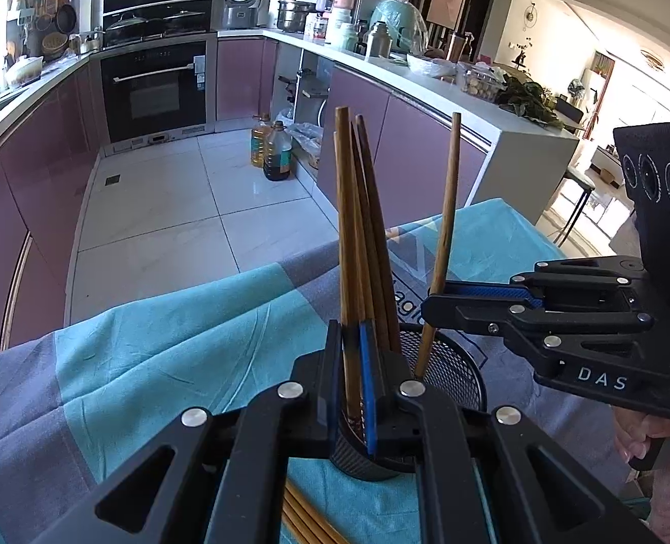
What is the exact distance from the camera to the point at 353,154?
149 mm

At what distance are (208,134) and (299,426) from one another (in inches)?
95.08

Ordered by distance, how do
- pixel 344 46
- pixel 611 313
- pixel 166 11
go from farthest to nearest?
pixel 166 11 > pixel 344 46 > pixel 611 313

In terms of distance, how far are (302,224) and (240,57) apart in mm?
1336

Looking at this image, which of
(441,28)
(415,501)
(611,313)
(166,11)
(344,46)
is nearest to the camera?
(611,313)

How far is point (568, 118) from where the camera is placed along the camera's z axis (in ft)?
5.73

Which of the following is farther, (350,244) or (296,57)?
(296,57)

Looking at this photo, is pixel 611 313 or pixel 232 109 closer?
pixel 611 313

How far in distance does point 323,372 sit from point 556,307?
0.14 meters

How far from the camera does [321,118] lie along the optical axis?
1498 millimetres

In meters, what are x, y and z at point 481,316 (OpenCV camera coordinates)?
(0.069, 0.022, 0.135)

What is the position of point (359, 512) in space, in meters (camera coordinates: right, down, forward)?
(0.015, 0.178, 0.179)

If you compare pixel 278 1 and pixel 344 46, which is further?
pixel 278 1

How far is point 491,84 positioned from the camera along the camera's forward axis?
75.8cm

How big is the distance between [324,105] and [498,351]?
4.956ft

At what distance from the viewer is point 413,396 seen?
3.06 inches

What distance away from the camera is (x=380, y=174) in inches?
42.35

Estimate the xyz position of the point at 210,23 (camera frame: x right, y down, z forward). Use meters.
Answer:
(-0.917, -1.731, 1.552)

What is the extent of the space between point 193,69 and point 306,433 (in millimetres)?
2269

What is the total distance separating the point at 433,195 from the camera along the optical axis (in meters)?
0.86

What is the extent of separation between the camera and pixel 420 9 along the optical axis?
7.553 ft

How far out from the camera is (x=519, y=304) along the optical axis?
0.425 ft

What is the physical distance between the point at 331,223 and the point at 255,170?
0.64 m
